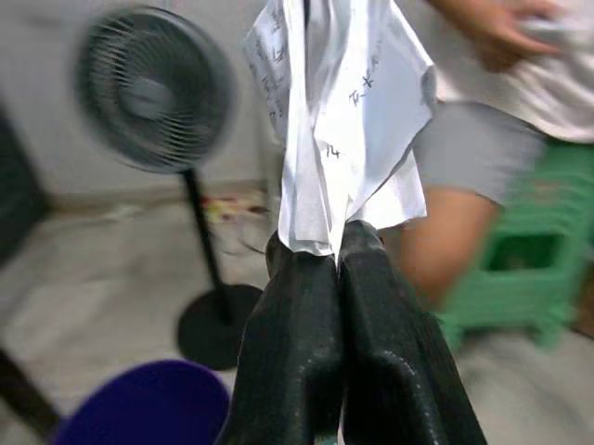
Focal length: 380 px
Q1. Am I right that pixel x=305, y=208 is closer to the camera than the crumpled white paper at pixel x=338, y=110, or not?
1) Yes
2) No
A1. 1

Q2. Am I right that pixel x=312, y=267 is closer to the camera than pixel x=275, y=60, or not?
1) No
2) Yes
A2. 2

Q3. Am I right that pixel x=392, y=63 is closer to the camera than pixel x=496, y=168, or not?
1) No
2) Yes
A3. 2

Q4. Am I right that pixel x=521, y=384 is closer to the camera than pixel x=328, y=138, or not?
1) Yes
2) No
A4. 2

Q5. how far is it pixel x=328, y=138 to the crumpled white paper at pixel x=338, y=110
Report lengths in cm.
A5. 1.0 centimeters

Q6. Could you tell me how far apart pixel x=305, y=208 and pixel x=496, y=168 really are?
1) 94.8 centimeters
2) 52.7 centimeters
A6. 2

